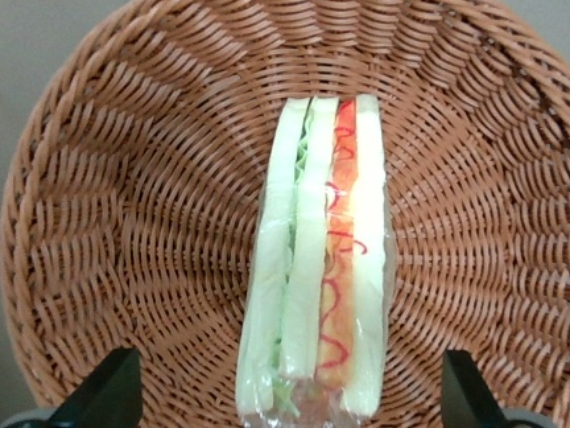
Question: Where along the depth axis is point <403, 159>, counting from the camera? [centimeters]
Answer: 26.5 centimeters.

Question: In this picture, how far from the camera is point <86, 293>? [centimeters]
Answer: 27.6 centimeters.

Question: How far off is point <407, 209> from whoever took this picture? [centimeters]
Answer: 26.8 centimeters.

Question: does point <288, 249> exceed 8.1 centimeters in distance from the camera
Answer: Yes.

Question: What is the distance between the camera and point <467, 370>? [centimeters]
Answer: 12.9 centimeters.

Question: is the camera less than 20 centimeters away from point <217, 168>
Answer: No.

